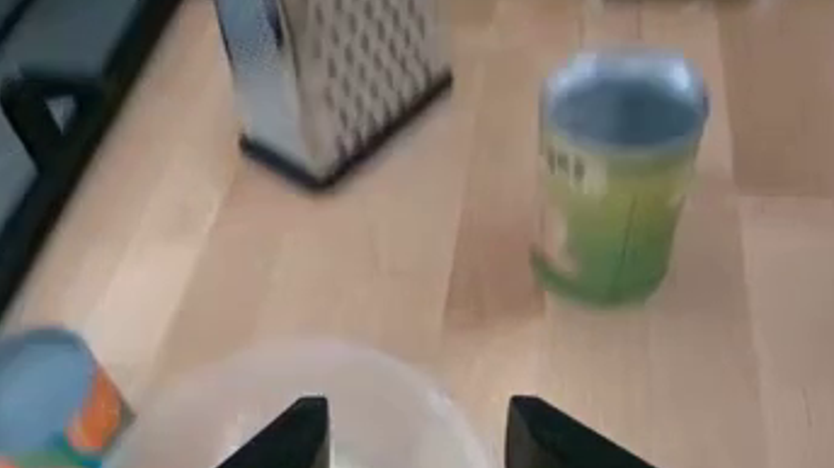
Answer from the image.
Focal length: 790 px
Judging by the image, how wide do you think the green-labelled can at <619, 173> is (mm)? Answer in JSON.
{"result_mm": 57}
Check the length of the green-labelled can at <619, 173>. I need it in mm. Answer in JSON.
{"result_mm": 114}
In this picture, how far from the camera is the metal grater at <323, 1> (mm)? Answer in JSON.
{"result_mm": 391}
